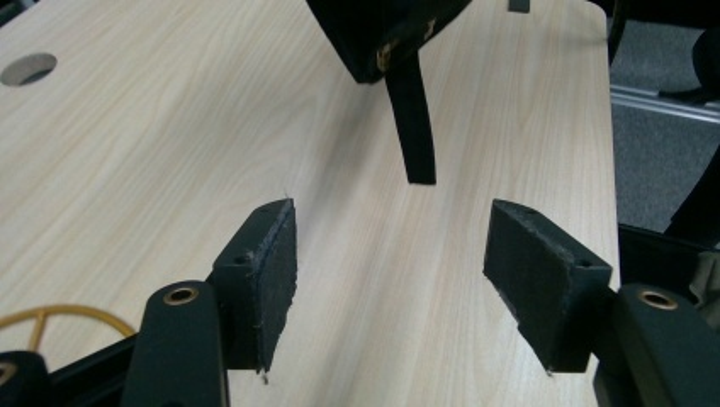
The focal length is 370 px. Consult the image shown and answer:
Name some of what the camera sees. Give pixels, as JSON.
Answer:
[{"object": "strap", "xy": [411, 119]}, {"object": "cap", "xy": [374, 33]}, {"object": "ring", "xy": [51, 323]}]

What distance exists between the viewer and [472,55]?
33.7 cm

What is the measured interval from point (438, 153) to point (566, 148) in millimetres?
97

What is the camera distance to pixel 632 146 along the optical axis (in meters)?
1.164

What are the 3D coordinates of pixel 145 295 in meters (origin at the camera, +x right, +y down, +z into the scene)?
(-0.132, 0.057, 0.225)

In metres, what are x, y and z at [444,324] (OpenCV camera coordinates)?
(0.048, 0.069, 0.211)

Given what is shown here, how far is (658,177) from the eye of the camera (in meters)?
1.098

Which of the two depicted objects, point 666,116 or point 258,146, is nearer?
point 258,146

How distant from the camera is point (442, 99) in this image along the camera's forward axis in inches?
12.13

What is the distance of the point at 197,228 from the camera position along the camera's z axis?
249mm

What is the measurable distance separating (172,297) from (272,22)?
0.374 meters

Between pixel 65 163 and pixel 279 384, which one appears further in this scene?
pixel 65 163

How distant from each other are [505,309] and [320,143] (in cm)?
17.4

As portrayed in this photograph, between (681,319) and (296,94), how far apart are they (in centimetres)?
30.0

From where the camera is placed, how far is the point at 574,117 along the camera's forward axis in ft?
0.962

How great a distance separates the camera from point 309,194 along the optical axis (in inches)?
10.27

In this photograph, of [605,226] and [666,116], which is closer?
[605,226]

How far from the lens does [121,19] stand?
0.389 m
